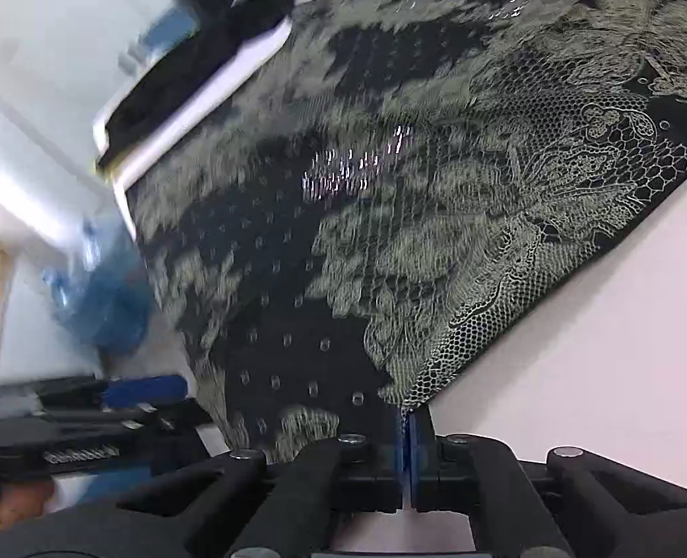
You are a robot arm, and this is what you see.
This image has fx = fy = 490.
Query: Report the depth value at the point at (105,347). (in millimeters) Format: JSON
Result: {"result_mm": 1999}
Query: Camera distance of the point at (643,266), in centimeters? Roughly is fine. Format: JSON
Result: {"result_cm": 16}
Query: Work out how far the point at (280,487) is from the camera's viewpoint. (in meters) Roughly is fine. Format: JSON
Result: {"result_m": 0.08}
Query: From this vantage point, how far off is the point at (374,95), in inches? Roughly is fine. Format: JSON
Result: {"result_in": 13}
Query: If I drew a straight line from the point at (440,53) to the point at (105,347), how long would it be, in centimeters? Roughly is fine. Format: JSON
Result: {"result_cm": 207}
